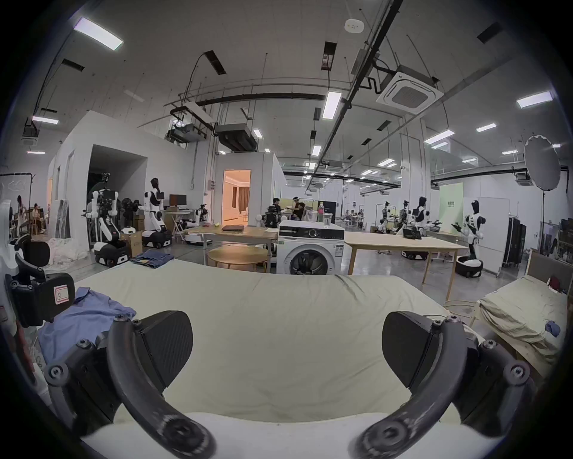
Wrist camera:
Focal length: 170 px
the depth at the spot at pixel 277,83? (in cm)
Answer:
Roughly 318.0 centimetres.
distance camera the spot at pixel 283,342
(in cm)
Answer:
Roughly 47.5 centimetres.
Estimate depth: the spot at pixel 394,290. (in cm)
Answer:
Roughly 83.5 centimetres.
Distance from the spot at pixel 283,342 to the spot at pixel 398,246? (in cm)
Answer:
Roughly 140.7 centimetres.
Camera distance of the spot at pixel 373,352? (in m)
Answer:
Roughly 0.405 metres.
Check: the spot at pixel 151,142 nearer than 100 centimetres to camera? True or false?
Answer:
False.
